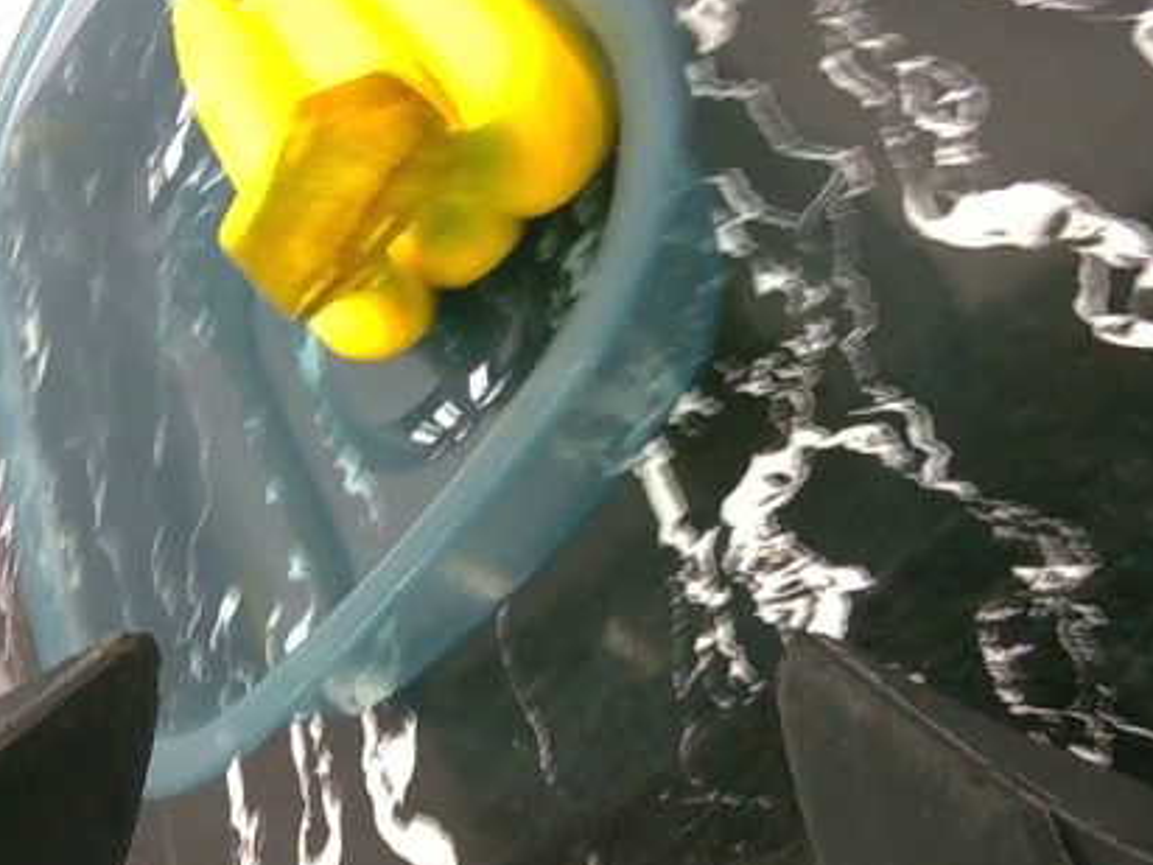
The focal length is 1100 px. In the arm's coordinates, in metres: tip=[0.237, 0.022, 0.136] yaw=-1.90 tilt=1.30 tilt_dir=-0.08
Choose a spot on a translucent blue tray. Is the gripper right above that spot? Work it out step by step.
Translucent blue tray: pixel (499, 482)
Spot straight below the gripper: (866, 742)
Gap right in the picture: about -0.033 m
Gap up in the picture: about 0.046 m
Picture right, in the arm's axes = (cos(yaw), sin(yaw)) = (cos(-1.90), sin(-1.90)) = (-0.323, -0.946)
Picture up, in the arm's axes = (-sin(yaw), cos(yaw)) = (0.946, -0.323)
Move = gap right * picture right + gap up * picture up = -0.033 * (-0.323, -0.946) + 0.046 * (0.946, -0.323) = (0.054, 0.016) m
Target = tip + move = (0.237, 0.022) + (0.054, 0.016) = (0.291, 0.038) m
Length of the move = sqrt(0.054^2 + 0.016^2) = 0.056 m
Lined up (within 0.02 m)? 0.056 >= 0.02, so no
